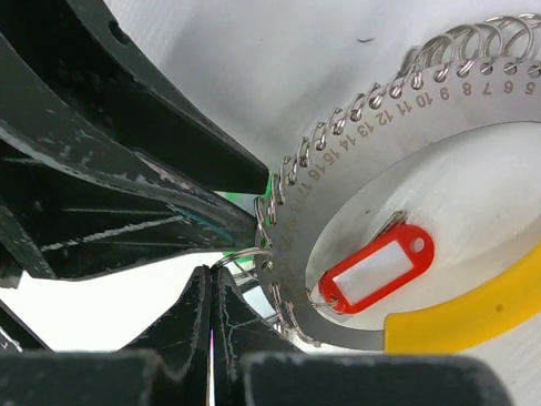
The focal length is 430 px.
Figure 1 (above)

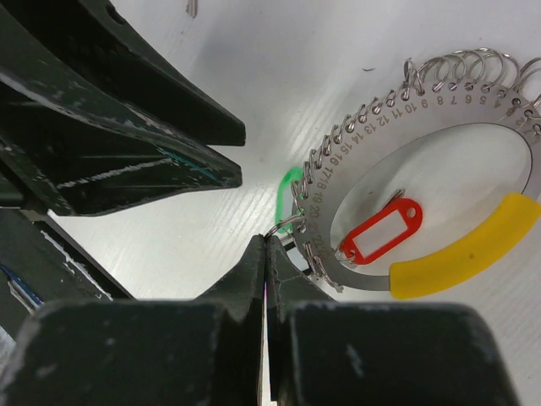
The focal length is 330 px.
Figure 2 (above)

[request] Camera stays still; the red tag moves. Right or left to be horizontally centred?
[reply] left
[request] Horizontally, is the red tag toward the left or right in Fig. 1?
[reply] right
